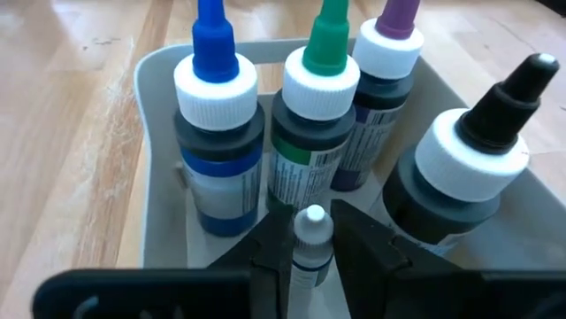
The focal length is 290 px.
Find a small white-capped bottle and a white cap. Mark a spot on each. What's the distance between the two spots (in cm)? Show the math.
Small white-capped bottle: pixel (313, 252), depth ≈ 10.2 cm
White cap: pixel (217, 105), depth ≈ 9.1 cm
Offset in the image plane ≈ 6.0 cm
Depth offset = 10.2 - 9.1 = 1.1 cm
Straight-line distance = sqrt(offset in the image plane^2 + depth offset^2) = sqrt(6.0^2 + 1.1^2) = 6.1 cm
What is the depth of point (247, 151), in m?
0.107
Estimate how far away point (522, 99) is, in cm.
7.0
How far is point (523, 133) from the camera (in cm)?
23.8
